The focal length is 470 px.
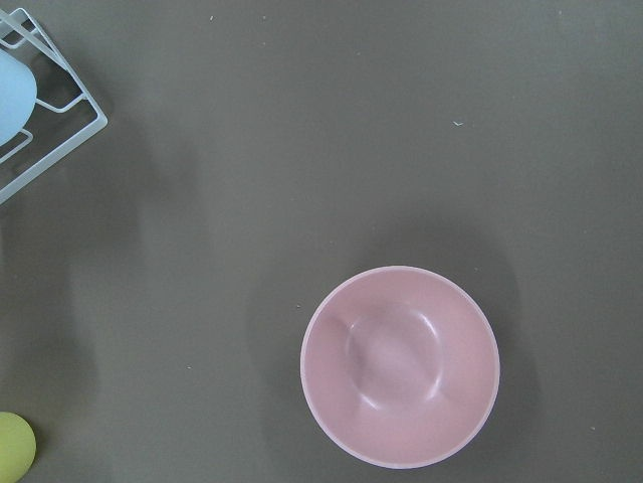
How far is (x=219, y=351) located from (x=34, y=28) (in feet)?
1.096

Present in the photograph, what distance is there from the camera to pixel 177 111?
1.326ft

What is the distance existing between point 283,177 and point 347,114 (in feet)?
0.249

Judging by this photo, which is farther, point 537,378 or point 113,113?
point 113,113

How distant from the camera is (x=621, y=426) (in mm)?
355

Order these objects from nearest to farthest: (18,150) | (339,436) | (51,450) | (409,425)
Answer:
(339,436)
(409,425)
(51,450)
(18,150)

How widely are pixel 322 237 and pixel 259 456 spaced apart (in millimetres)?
180

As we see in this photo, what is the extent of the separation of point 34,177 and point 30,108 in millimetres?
98

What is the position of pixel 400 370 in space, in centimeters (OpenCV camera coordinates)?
(6.1, 9.8, 36.3)

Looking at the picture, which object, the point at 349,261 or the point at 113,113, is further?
the point at 113,113

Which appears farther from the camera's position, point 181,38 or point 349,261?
point 181,38

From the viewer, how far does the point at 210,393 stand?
0.376 meters

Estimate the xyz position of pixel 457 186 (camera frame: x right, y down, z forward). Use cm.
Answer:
(11.1, -4.7, 38.3)

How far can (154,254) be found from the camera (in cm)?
39.1

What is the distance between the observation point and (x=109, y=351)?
38.4cm

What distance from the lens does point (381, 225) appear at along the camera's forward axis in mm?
383

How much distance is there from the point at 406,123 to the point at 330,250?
4.88 inches

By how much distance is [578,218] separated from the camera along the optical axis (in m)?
0.375

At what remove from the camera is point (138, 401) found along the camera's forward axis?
37.8 cm

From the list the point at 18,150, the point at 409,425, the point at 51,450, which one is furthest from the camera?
the point at 18,150

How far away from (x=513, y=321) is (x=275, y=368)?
7.58 inches

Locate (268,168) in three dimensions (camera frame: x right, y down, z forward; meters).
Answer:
(-0.045, -0.064, 0.394)

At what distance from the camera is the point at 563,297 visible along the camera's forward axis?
369mm
